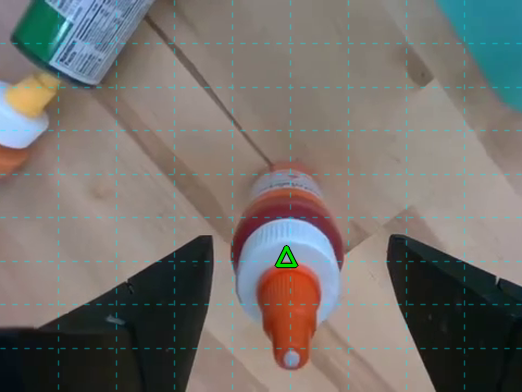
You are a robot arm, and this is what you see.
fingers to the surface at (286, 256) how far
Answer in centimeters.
1.5 centimeters.
